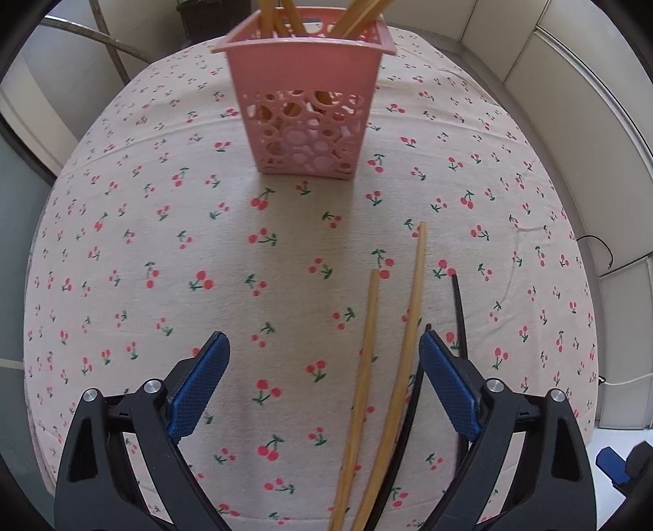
So how far is the spot at (x=494, y=196) from the cherry tablecloth seen at (x=163, y=245)?
25.8 centimetres

How far does the cherry tablecloth seen at (x=163, y=245) lie from the point of view of this shot?
14.6 centimetres

How far off is the spot at (x=213, y=111) from whoever took this picture?
18.5 centimetres

Distance between the spot at (x=387, y=388) and the spot at (x=328, y=152) please
14.2 centimetres

Which one is more in the foreground, the spot at (x=494, y=196) or the spot at (x=438, y=413)?
the spot at (x=438, y=413)

Looking at this photo, is the spot at (x=246, y=170) farther from the camera than the spot at (x=387, y=388)?
yep

For this image, determine the depth of the spot at (x=328, y=152).
14.1 centimetres

